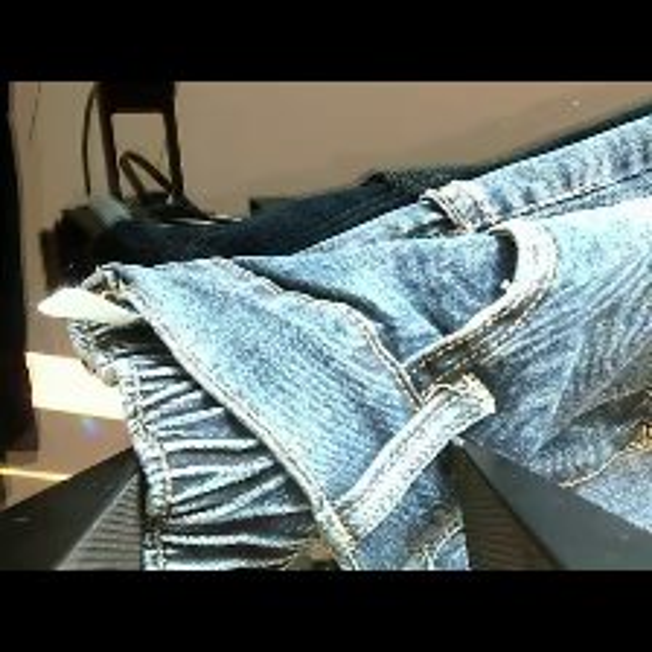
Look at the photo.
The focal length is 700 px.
> Give the 3D distance separating the surface at (53, 208) and the surface at (39, 155). Give it in cm.
1.6
> Give the 3D distance separating the surface at (149, 100) and the surface at (36, 356). Give it in cm.
9.1
> Give the 3D distance separating the surface at (179, 135) and the surface at (167, 202). Give it in cm.
2.1
> The surface at (149, 100) is less than 27 cm from camera, true? Answer yes or no.
Yes
> Tell me if the surface at (179, 135) is nearer to the camera than 10 cm. Answer yes or no.
No
> In this picture, how far from the camera is the surface at (266, 187)? Give it in cm.
22.8
> is the surface at (39, 155) further away than 10 cm from cam
Answer yes or no.
Yes
